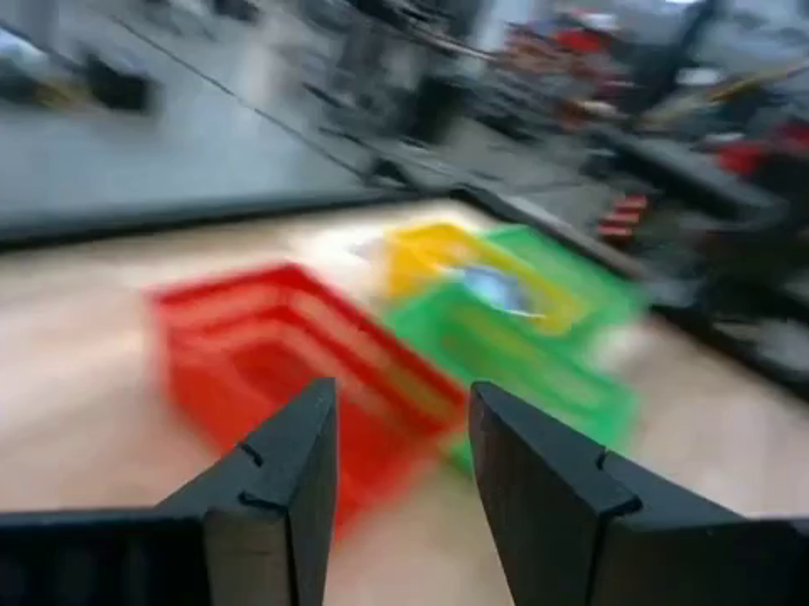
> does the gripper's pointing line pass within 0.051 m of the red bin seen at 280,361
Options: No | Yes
No
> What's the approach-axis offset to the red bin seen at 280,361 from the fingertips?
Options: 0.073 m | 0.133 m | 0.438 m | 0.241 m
0.241 m
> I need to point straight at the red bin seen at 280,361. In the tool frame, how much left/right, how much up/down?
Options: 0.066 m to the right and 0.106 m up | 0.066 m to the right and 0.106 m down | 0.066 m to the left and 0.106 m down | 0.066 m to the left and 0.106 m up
0.066 m to the left and 0.106 m down
